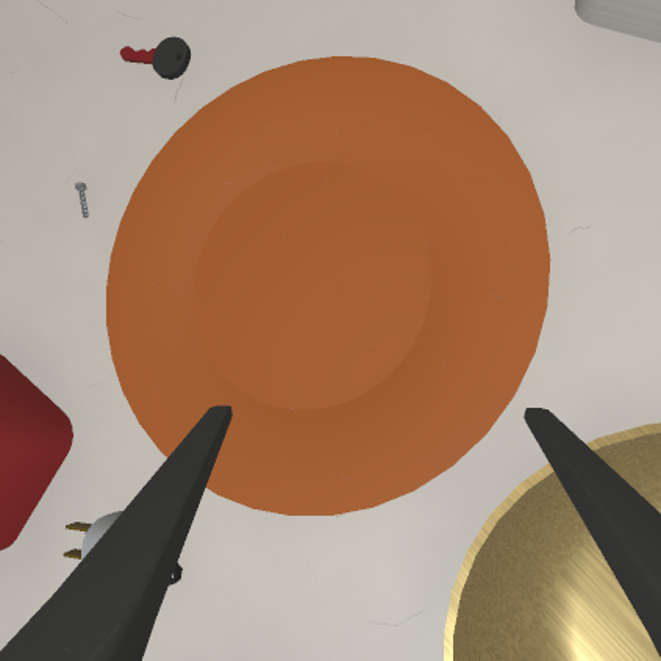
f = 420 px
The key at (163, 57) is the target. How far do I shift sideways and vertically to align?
Left: 11.3 centimeters / up: 11.2 centimeters
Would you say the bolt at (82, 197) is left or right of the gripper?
Left
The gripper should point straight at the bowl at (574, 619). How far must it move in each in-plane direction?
Right: 7.7 centimeters / down: 8.4 centimeters
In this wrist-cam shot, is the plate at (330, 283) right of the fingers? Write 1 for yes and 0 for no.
0
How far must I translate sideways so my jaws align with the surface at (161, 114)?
Left: 11.4 centimeters
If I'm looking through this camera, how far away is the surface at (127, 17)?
24.6 centimeters
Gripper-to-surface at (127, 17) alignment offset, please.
Left: 14.0 centimeters / up: 13.5 centimeters
